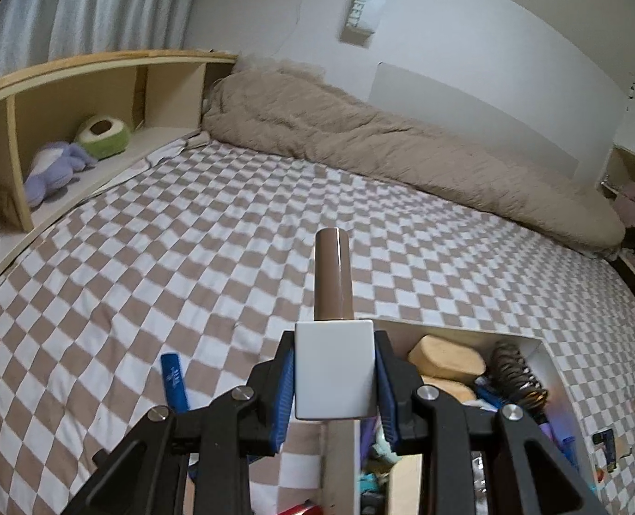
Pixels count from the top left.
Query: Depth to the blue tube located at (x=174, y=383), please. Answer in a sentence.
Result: Seen from the camera, the blue tube located at (x=174, y=383) lies at a depth of 25.2 centimeters.
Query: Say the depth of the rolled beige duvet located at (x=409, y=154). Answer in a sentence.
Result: The estimated depth of the rolled beige duvet located at (x=409, y=154) from the camera is 89.2 centimeters.
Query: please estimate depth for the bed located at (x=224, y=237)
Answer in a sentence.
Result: Measured from the camera, the bed located at (x=224, y=237) is 48.8 centimeters away.
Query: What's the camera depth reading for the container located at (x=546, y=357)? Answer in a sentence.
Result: The container located at (x=546, y=357) is at a depth of 25.2 centimeters.
